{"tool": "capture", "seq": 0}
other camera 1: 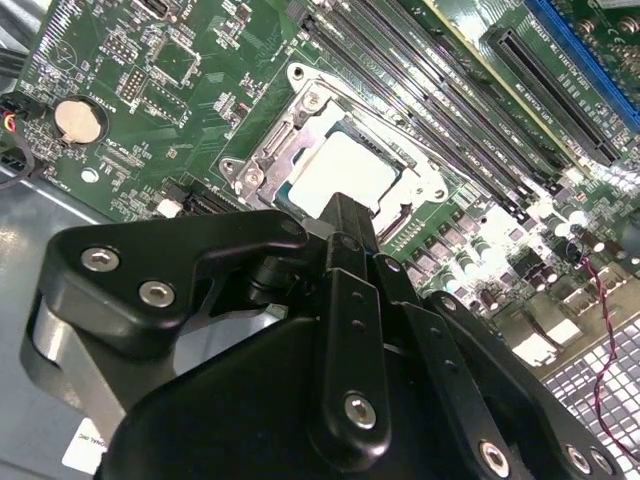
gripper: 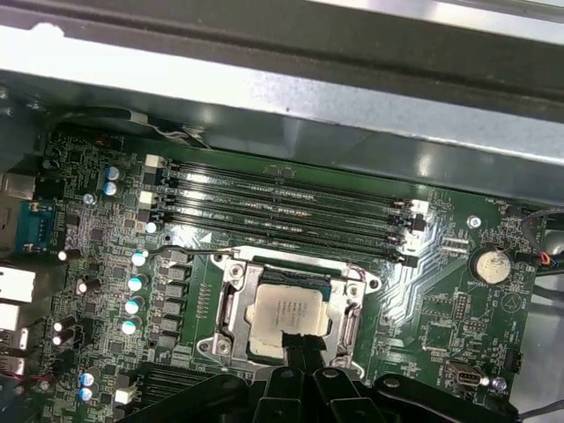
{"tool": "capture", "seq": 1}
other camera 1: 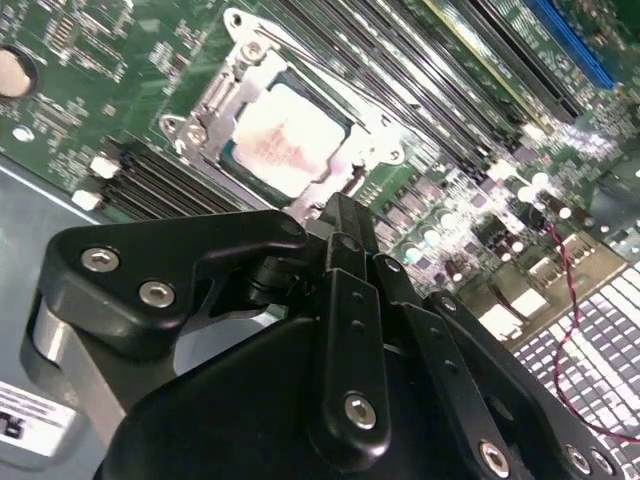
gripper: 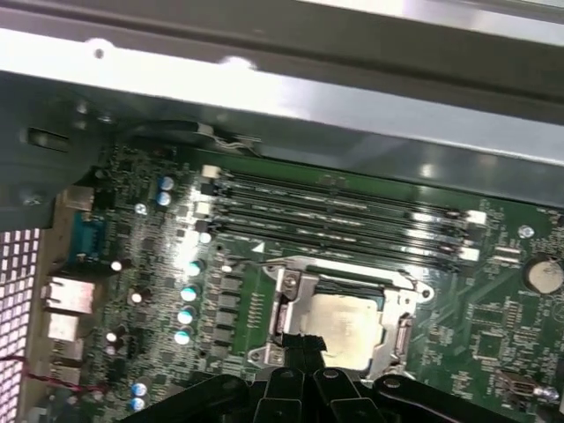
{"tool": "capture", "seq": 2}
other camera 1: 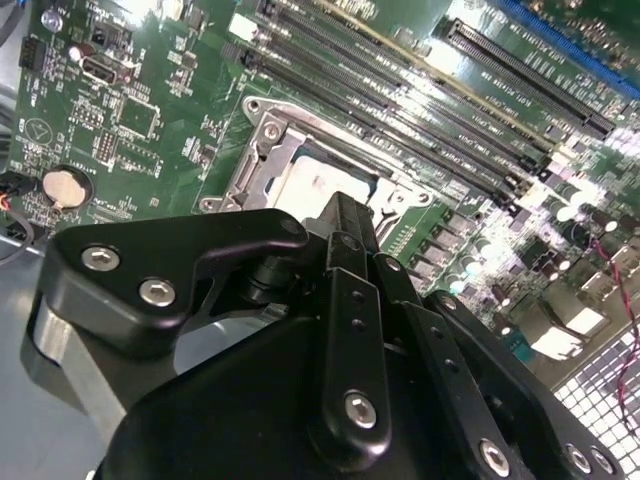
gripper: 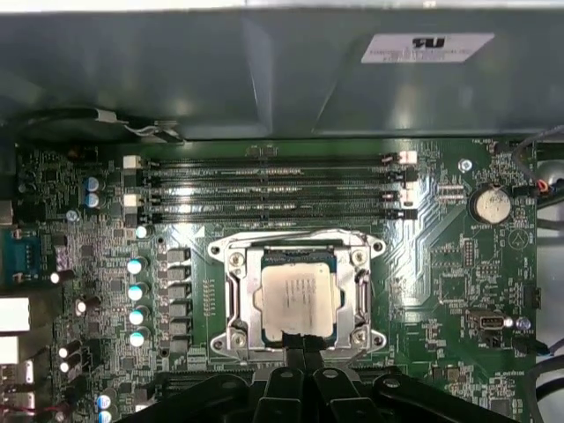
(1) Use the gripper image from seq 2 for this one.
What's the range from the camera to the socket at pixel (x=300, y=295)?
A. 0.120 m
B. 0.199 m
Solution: B
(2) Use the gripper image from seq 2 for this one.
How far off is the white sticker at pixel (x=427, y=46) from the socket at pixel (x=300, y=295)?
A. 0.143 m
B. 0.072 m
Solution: A
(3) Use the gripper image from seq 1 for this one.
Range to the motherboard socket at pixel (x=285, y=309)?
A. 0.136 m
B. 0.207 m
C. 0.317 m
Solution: B
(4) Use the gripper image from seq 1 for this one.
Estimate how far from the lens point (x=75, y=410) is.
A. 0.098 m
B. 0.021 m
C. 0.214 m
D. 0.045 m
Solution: C
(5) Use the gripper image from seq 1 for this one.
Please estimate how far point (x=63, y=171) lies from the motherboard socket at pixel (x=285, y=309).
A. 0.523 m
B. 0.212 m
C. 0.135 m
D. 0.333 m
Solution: C
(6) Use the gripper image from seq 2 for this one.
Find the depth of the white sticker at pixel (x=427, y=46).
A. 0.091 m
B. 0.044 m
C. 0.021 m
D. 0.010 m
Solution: A
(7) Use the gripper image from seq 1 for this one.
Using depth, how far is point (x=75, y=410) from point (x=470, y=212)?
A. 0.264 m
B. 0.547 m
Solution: A
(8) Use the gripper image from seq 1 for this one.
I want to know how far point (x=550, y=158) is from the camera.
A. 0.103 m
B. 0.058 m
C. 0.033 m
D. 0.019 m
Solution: B
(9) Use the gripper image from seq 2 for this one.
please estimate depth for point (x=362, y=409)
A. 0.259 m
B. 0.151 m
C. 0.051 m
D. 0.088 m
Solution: D
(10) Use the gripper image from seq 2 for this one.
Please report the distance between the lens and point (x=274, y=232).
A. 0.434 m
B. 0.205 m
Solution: B
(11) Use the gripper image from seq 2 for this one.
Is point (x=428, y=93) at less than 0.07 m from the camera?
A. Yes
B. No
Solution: B
